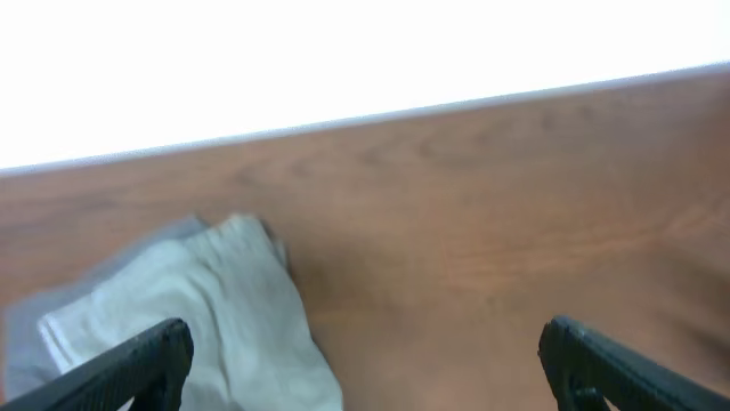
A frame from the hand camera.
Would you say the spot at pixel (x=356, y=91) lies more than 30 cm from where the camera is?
yes
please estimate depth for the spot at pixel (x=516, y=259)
Approximately 48.8 cm.
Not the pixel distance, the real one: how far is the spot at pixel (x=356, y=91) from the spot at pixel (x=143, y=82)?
Somewhere around 31.2 cm.
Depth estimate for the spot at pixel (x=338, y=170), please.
About 57.1 cm.
